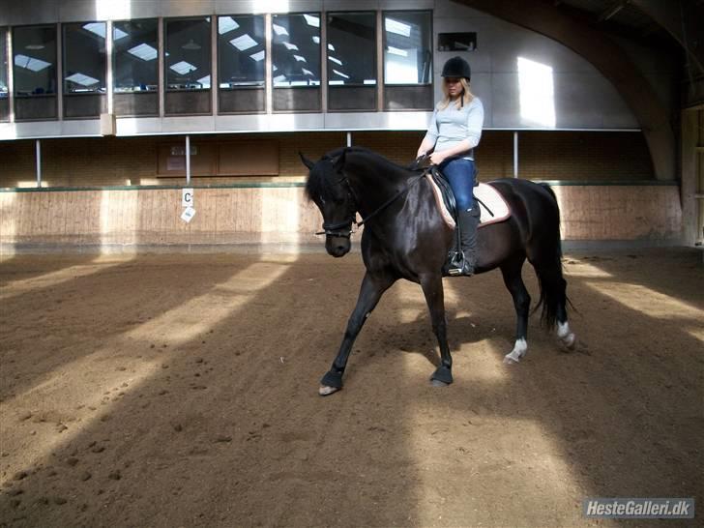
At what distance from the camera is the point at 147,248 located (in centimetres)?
1731

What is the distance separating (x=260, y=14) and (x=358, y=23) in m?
3.31

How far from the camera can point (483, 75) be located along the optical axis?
783 inches

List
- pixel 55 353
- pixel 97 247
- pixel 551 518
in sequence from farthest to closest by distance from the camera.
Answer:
pixel 97 247, pixel 55 353, pixel 551 518

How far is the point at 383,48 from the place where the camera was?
20.4 meters

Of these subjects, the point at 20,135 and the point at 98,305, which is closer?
the point at 98,305

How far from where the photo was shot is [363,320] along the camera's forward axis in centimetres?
543

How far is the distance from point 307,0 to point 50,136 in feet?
33.2

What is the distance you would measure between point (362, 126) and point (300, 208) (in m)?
4.62

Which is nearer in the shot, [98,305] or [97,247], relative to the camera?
[98,305]

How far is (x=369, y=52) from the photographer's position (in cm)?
2055

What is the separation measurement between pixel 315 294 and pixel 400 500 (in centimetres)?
702

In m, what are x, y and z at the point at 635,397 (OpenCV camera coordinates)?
(2.37, 1.12, 5.09)

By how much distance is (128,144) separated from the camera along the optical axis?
22.9 metres

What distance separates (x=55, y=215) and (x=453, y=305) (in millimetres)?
13603

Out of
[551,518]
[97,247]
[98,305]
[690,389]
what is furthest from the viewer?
[97,247]

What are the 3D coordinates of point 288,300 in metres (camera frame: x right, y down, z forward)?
(-1.02, 0.59, 9.86)

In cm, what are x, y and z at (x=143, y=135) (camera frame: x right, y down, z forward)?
(-734, -452, 2150)

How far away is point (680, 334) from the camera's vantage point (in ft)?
23.6

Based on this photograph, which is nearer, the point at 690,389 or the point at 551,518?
the point at 551,518

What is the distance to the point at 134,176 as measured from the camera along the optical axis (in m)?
22.8

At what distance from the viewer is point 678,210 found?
57.8ft

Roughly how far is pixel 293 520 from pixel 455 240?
3219 mm
